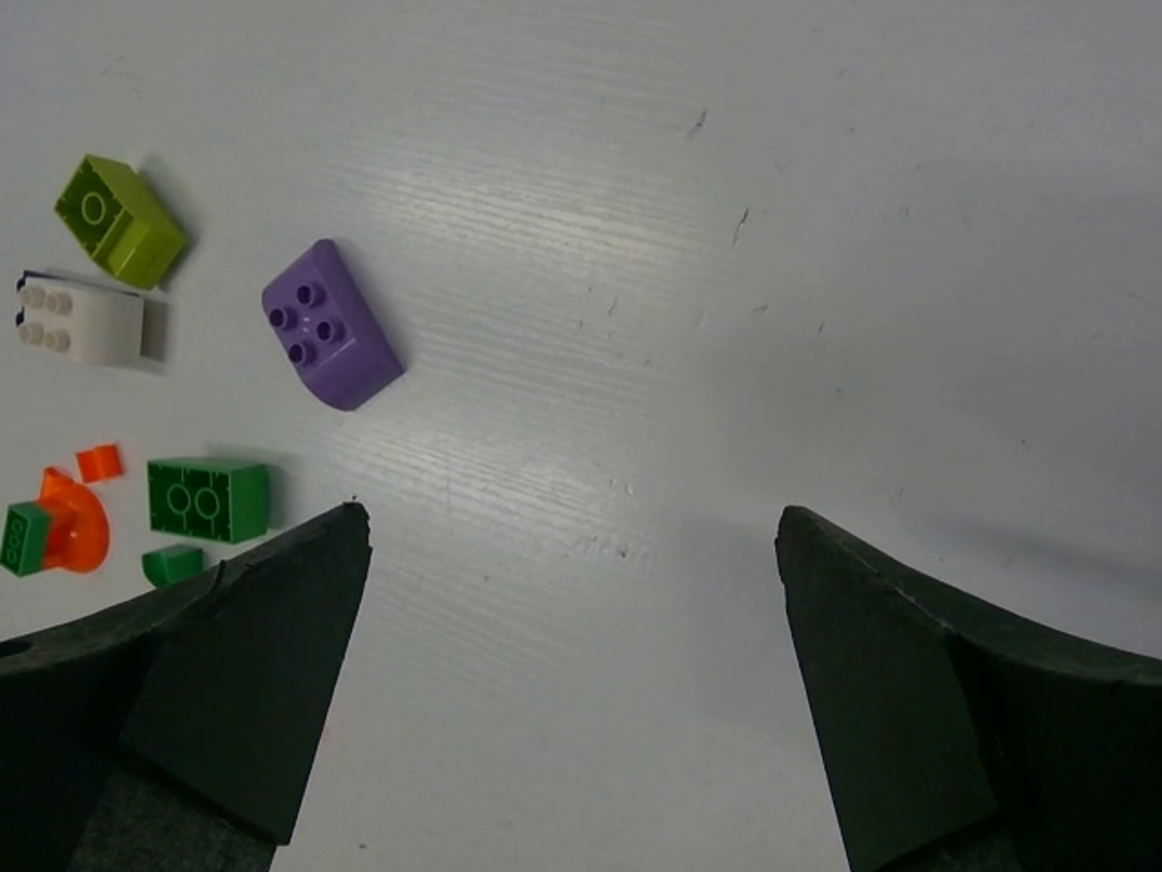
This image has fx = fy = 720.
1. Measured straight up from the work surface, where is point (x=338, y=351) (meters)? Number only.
0.018
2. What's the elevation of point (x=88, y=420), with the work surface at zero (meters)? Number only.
0.000
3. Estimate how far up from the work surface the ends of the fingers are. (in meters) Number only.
0.109
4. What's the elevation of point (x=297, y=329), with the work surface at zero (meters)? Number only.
0.019
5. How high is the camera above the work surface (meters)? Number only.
0.245
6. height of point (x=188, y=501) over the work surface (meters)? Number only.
0.020
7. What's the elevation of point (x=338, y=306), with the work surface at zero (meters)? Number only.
0.018
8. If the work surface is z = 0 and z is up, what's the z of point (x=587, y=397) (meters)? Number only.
0.000
